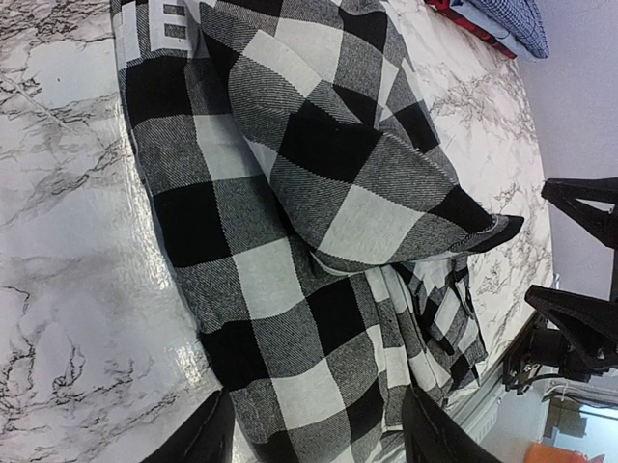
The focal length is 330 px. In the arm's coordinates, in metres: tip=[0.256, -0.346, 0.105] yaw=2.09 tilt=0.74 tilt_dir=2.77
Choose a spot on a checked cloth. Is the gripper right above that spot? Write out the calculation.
Checked cloth: at (319, 226)
Spot straight below the gripper: (226, 342)
Error right in the picture: about 0.039 m
Error up in the picture: about 0.061 m
Picture right, in the arm's axes = (cos(yaw), sin(yaw)) = (cos(2.09), sin(2.09)) = (-0.496, 0.868)
Picture up, in the arm's axes = (-sin(yaw), cos(yaw)) = (-0.868, -0.496)
Move = error right * picture right + error up * picture up = 0.039 * (-0.496, 0.868) + 0.061 * (-0.868, -0.496) = (-0.072, 0.004) m
Target = tip + move = (0.256, -0.346) + (-0.072, 0.004) = (0.184, -0.342) m
Distance to move = sqrt((-0.072)^2 + 0.004^2) = 0.072 m
Lined up (within 0.02 m)? 0.072 >= 0.02, so no
